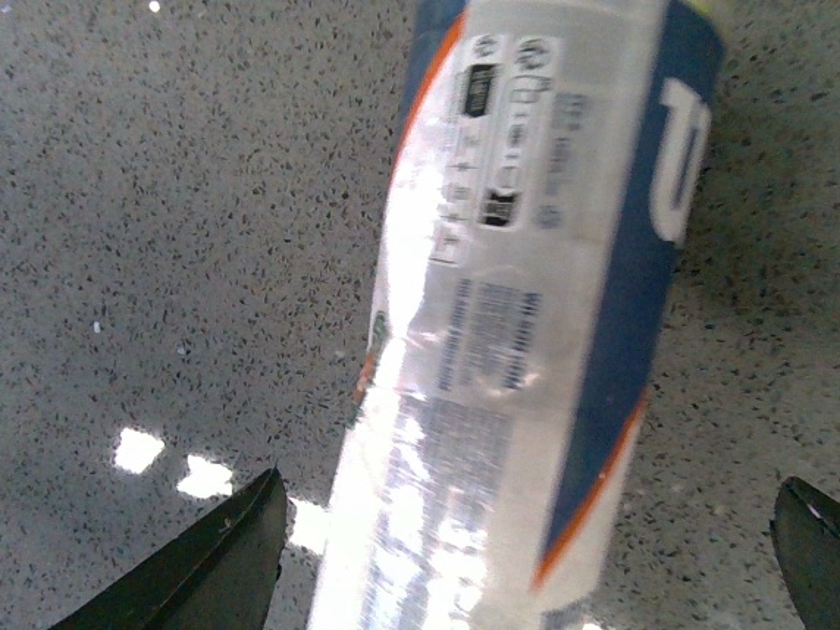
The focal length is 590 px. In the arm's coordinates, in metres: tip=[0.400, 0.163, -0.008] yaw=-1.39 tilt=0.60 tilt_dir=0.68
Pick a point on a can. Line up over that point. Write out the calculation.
Can: at (514, 338)
Spot straight below the gripper: (523, 484)
Gap right in the image ~ -0.001 m
Gap up in the image ~ 0.027 m
Image right, in the arm's axes = (cos(yaw), sin(yaw)) = (cos(-1.39), sin(-1.39)) = (0.180, -0.984)
Image up, in the arm's axes = (-sin(yaw), cos(yaw)) = (0.984, 0.180)
Move = gap right * image right + gap up * image up = -0.001 * (0.180, -0.984) + 0.027 * (0.984, 0.180) = (0.026, 0.006) m
Target = tip + move = (0.400, 0.163) + (0.026, 0.006) = (0.426, 0.169) m
Distance to move = sqrt(0.026**2 + 0.006**2) = 0.027 m
Already lined up (within 0.02 m)? 0.027 >= 0.02, so no
